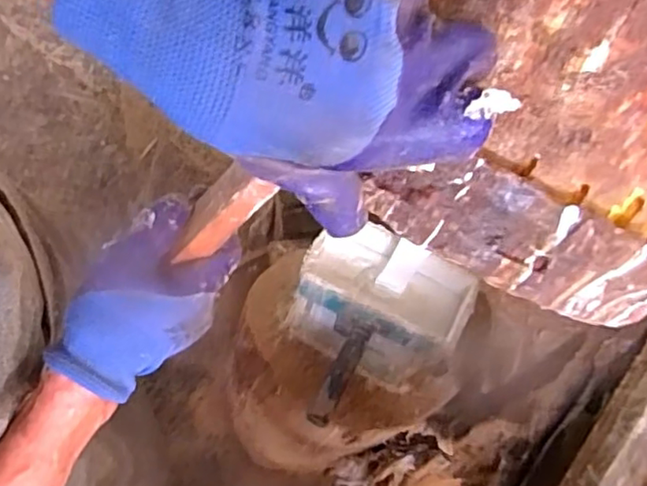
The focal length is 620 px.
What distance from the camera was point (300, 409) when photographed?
89.6 centimetres

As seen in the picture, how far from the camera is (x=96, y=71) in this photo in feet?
5.384

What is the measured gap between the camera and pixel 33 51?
5.445ft

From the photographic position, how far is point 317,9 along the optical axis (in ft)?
0.697

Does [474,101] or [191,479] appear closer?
[474,101]

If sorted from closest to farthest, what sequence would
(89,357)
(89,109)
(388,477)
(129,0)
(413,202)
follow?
(129,0) < (413,202) < (89,357) < (388,477) < (89,109)

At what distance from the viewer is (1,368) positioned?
34.3cm

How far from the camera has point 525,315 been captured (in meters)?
1.177

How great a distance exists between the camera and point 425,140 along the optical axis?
23.1 cm

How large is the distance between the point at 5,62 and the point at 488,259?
168.9 cm

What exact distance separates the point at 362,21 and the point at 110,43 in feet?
0.284

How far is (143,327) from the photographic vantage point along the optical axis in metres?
0.357

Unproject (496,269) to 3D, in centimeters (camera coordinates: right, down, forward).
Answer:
(7.6, 1.3, 29.6)

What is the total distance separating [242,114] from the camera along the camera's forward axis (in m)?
0.222

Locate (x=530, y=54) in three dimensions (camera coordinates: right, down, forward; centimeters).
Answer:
(8.2, -7.5, 27.6)

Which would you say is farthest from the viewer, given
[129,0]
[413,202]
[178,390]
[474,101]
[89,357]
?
[178,390]

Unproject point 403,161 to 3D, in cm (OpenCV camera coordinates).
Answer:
(2.8, -2.9, 23.4)

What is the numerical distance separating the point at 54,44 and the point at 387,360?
1357 millimetres

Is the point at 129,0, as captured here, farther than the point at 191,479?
No

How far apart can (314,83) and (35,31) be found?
5.806 ft

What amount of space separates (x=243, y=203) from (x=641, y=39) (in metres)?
0.199

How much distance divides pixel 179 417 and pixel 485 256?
42.59 inches

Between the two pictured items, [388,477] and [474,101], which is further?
[388,477]
